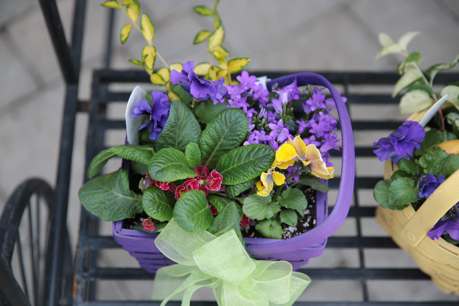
<question>wondering how long the green sheer ribbon bow near (222, 270) is
Report lengths in cm. Round it.</question>
<answer>18</answer>
<question>35 cm: is the purple woven basket near (263, 245) wider than that?</question>
<answer>No.</answer>
<question>Can you tell how far the green sheer ribbon bow near (222, 270) is from the camera (cm)? Round it.</question>
<answer>57</answer>
